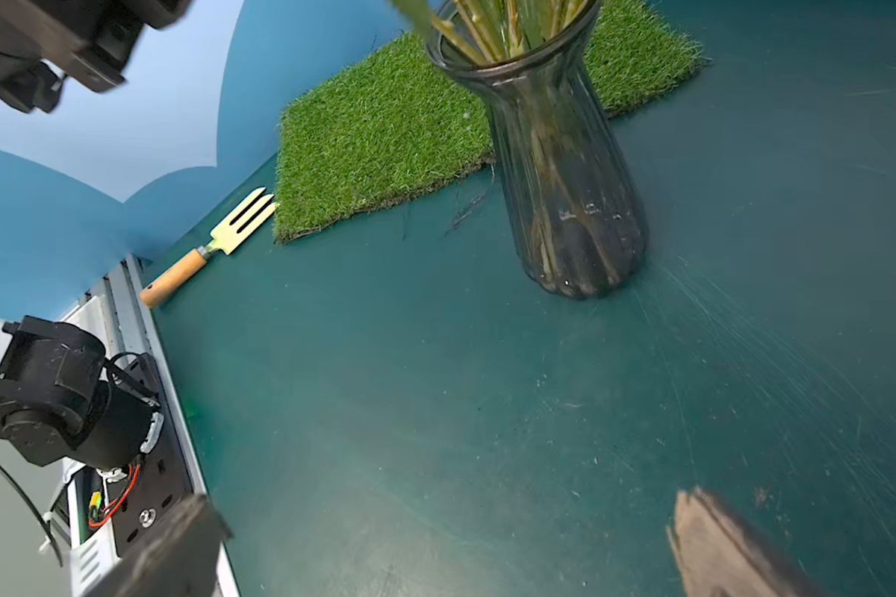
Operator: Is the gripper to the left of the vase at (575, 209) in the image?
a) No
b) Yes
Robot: b) Yes
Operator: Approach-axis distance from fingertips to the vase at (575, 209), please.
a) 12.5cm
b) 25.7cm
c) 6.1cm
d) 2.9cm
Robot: b) 25.7cm
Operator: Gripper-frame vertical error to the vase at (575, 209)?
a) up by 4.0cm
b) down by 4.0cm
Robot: b) down by 4.0cm
